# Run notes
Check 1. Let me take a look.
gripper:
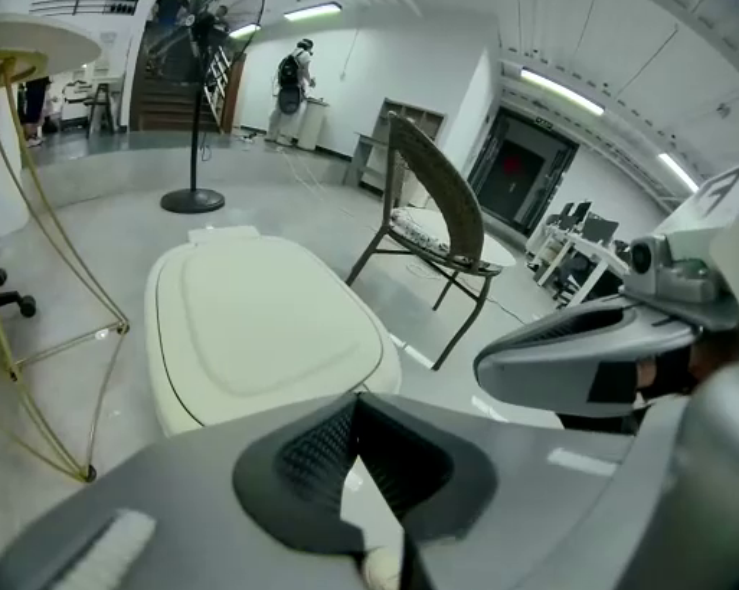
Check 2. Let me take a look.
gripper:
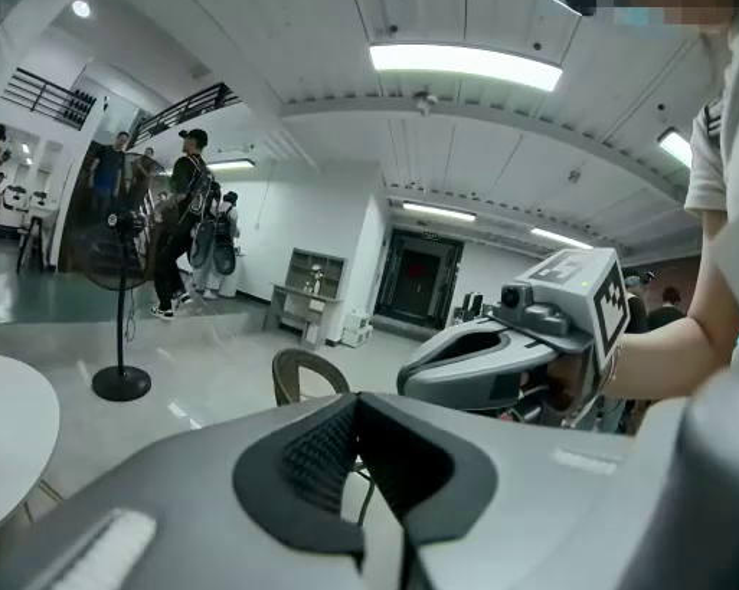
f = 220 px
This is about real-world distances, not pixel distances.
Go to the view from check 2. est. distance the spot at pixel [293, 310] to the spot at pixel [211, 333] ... 1.309 meters
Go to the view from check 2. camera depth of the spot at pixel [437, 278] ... 5.217 meters
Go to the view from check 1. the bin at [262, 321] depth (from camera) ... 0.181 meters
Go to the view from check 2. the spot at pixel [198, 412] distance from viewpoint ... 1.056 meters
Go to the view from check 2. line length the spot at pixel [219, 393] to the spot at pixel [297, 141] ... 3.125 meters
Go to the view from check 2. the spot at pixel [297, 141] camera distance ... 2.544 meters
